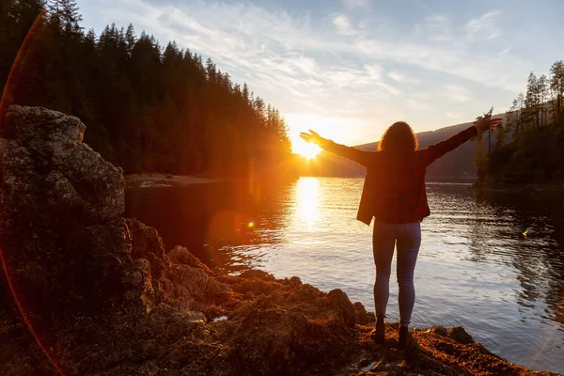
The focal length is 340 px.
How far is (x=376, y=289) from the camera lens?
18.2ft

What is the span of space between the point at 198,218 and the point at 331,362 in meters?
29.9

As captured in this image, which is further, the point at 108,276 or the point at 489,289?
the point at 489,289

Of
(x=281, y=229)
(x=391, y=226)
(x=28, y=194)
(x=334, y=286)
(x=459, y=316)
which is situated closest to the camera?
(x=391, y=226)

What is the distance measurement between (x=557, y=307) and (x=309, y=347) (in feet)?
42.0

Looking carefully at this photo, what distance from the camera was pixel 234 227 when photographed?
30.9 meters

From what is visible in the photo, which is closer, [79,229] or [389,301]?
[79,229]

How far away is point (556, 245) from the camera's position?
2527cm

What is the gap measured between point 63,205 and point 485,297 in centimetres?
1543

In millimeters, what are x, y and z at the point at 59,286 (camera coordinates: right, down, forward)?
(-3974, 1756, 6090)

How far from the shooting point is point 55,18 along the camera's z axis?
62938 mm

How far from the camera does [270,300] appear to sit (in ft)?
26.7

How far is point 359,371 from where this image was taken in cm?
475

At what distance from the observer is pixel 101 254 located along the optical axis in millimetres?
6598

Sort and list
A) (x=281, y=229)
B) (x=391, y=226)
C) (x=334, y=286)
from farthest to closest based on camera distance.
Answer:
(x=281, y=229) → (x=334, y=286) → (x=391, y=226)

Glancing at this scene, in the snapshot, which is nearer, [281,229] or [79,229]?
[79,229]

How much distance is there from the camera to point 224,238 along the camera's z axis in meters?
26.2

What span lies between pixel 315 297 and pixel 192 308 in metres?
3.05

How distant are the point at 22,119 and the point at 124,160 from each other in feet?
229

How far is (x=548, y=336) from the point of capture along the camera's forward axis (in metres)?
10.5

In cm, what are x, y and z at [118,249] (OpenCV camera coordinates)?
(-333, 126, 695)

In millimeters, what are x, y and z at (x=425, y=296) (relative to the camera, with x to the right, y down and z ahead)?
(5934, 4494, 14102)

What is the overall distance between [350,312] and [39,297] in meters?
6.09
